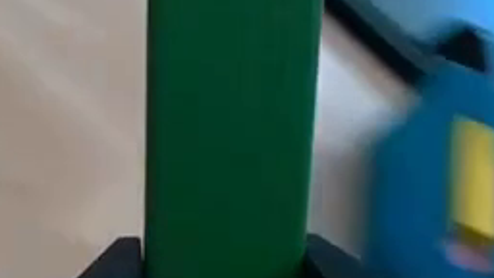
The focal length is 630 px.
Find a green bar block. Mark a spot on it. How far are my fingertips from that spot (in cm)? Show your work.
Where the fingertips would meet: at (227, 267), depth ≈ 10.9 cm
Green bar block: at (224, 161), depth ≈ 9.3 cm
Ahead = object depth - fingertip depth = 9.3 - 10.9 = -1.6 cm
Right of the fingertips ≈ -0.2 cm
Down from the fingertips ≈ -1.8 cm
Total distance = √(ahead² + right² + down²) = √((-1.6)² + (-0.2)² + (-1.8)²) = 2.4 cm
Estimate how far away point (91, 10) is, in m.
0.330
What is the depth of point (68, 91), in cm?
30.2
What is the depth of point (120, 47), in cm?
32.8
